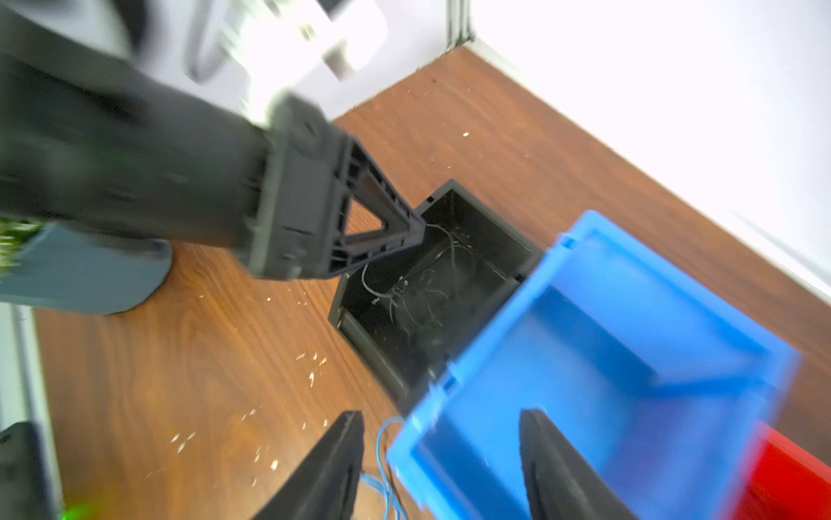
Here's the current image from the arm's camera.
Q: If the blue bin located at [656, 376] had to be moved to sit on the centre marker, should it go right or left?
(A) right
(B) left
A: (B) left
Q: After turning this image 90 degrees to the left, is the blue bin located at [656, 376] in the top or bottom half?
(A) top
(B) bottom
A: (A) top
